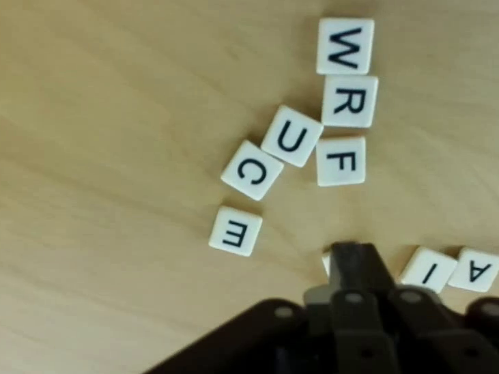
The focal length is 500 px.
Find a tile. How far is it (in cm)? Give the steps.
Position in the image: (294, 132)
Opposite edges: (269, 125), (313, 147)
Size in pixels = √((313 - 269)² + (147 - 125)²) = 49 px
True size ≈ 1.9 cm
Depth = focal length × true size / size in pixels = 500 × 1.9 / 49 = 19.4 cm
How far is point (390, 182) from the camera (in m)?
0.201
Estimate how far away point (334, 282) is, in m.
0.152
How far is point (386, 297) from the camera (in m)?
0.130
